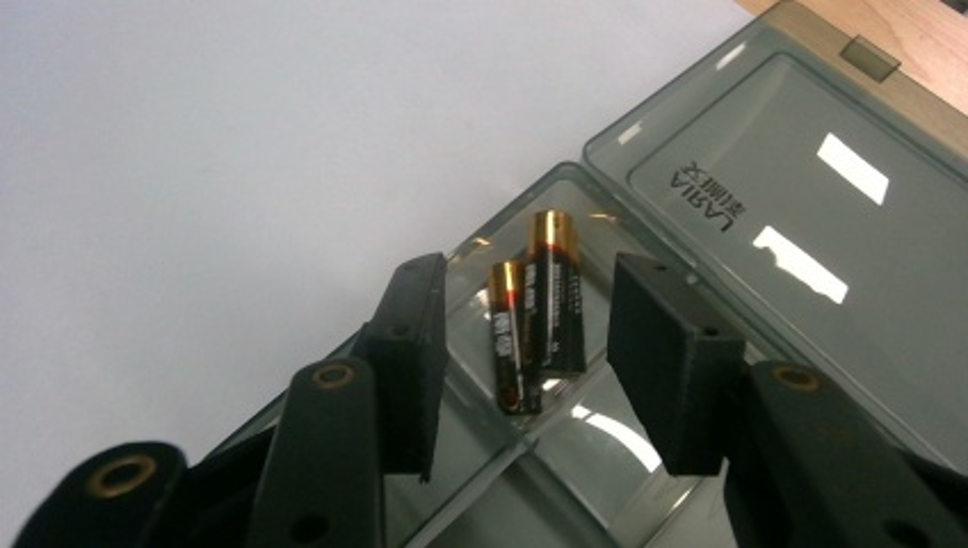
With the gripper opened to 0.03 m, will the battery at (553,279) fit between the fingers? yes
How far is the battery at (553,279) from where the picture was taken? Maybe 0.157 m.
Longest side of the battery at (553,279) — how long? It's 0.053 m long.
